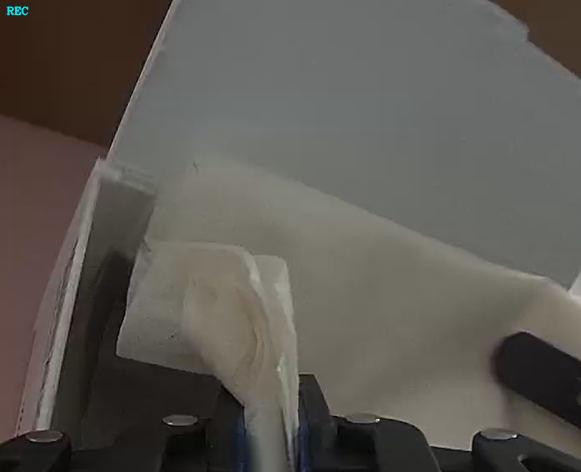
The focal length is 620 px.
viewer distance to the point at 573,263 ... 261 millimeters
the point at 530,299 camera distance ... 211 millimeters
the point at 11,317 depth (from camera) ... 242 millimeters
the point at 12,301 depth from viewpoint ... 247 millimeters
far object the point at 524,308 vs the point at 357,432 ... the point at 524,308
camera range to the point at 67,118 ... 319 millimeters
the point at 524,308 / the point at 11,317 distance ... 203 millimeters
